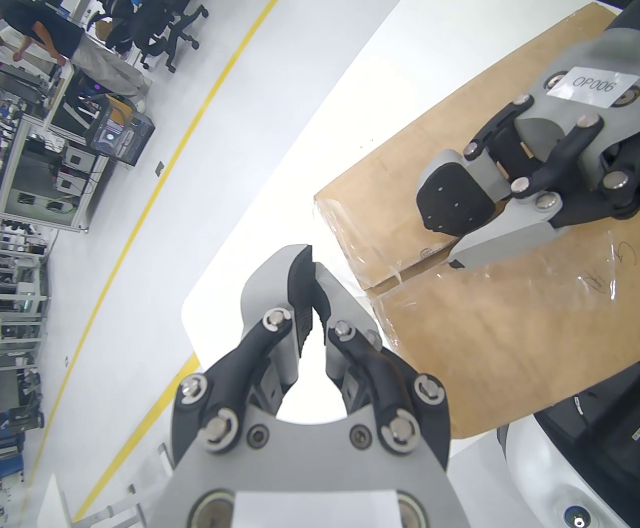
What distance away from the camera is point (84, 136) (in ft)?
6.924

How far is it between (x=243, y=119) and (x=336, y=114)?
1365 mm

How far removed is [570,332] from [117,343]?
285.1 centimetres

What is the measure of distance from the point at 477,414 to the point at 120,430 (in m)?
2.845

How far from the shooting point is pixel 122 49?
231.9 cm

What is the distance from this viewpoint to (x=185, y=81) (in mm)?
2008

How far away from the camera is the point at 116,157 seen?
2.171 metres

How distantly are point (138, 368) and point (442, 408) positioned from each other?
245.8 centimetres

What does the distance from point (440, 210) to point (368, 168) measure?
0.089 metres

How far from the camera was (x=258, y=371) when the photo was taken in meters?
0.077

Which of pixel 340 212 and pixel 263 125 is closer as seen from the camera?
pixel 340 212

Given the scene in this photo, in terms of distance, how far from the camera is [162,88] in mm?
2211

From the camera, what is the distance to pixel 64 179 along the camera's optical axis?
2.318m

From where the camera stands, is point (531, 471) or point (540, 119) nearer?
point (540, 119)

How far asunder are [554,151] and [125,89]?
10.878ft

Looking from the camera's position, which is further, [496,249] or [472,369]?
[472,369]

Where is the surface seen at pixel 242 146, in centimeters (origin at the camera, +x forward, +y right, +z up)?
(153.1, -50.2, 75.8)

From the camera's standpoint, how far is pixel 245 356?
0.077 meters

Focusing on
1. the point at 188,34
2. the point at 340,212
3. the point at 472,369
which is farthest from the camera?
the point at 188,34

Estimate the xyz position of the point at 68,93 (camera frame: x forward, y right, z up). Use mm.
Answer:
(1859, -2236, 1516)

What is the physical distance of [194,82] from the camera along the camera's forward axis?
6.339 ft

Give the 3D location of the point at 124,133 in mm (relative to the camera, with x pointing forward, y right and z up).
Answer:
(2095, -1829, 1226)

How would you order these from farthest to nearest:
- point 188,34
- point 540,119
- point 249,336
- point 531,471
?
point 188,34 > point 531,471 > point 540,119 > point 249,336
